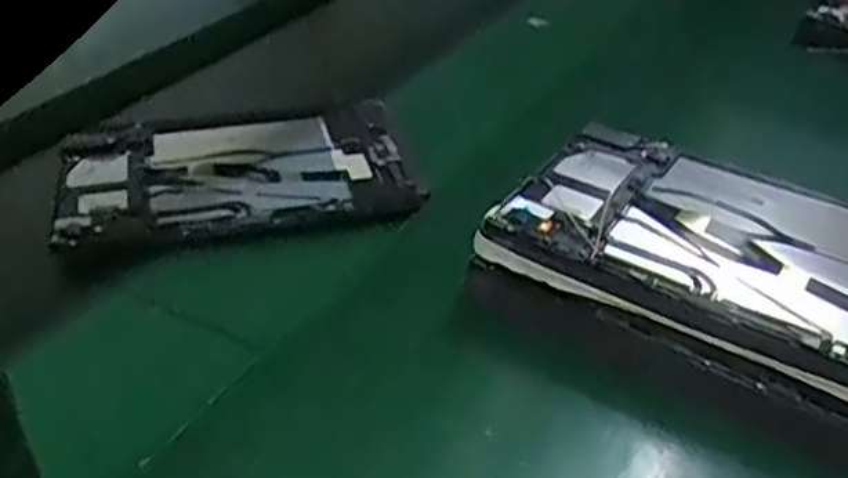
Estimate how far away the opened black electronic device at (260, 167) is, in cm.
63.1
